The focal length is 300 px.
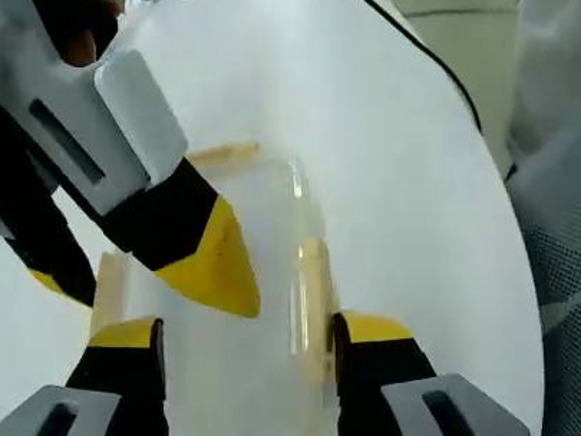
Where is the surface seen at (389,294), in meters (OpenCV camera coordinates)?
(0.064, 0.050, 0.184)

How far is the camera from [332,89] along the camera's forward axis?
26.6cm

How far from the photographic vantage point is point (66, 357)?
0.197 m

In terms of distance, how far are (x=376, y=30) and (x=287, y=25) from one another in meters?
0.116

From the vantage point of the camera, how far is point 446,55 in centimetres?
133.1

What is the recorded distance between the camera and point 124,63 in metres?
0.053

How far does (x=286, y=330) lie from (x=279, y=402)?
0.160ft

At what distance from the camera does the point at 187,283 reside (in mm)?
83

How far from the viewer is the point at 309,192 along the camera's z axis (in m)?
0.225

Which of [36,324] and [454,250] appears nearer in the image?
[454,250]

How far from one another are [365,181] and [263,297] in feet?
0.361

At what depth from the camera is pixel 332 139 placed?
242 millimetres

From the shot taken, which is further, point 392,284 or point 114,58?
point 392,284

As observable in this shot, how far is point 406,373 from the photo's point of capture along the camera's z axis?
0.073 metres

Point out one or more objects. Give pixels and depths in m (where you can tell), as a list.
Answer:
- clear plastic container (243, 385)
- white table (383, 119): 0.240 m

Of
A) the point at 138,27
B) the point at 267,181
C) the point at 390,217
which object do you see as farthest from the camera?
the point at 138,27

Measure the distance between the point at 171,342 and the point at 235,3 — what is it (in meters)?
0.475

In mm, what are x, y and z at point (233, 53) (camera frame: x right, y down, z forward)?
(-65, -197, 324)
